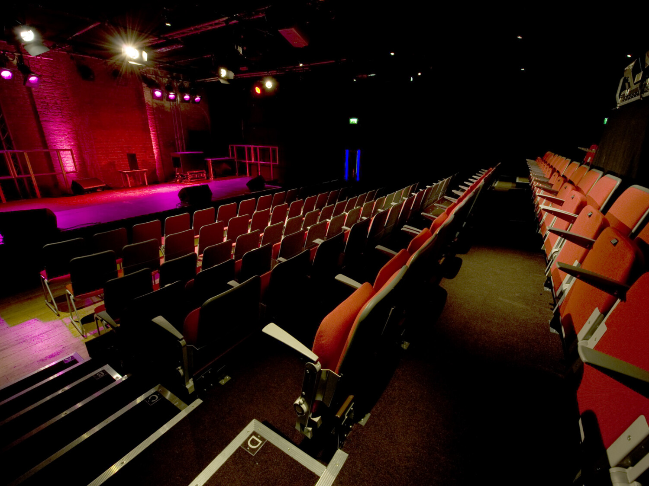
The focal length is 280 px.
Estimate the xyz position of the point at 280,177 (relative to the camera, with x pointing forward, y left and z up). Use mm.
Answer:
(9861, 1527, 2309)

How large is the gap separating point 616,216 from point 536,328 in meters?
1.07

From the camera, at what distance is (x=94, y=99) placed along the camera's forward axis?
8.62 metres

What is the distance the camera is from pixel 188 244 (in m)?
3.64

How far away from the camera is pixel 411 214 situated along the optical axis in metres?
4.72

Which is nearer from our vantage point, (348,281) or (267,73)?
(348,281)

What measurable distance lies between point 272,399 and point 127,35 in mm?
8970

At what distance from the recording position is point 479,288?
2890 mm

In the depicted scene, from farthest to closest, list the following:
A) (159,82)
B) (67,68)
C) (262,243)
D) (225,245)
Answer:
(159,82) → (67,68) → (262,243) → (225,245)

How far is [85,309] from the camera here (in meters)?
3.15

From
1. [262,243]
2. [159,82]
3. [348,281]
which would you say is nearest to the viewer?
[348,281]

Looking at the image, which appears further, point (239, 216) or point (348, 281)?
point (239, 216)

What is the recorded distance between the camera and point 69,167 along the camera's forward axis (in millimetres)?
8261

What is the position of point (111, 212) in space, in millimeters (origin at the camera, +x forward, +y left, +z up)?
(5823, 4339, 616)

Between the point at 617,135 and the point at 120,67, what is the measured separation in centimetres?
1251

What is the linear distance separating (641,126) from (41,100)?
12472 mm

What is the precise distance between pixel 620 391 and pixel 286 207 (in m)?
4.45

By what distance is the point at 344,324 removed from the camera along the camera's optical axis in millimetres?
1236

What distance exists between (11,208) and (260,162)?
6.97 metres

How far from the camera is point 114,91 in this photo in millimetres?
9057

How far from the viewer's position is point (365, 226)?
121 inches

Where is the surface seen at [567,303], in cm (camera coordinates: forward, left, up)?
(166, -148, -37)

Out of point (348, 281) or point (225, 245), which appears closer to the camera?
point (348, 281)
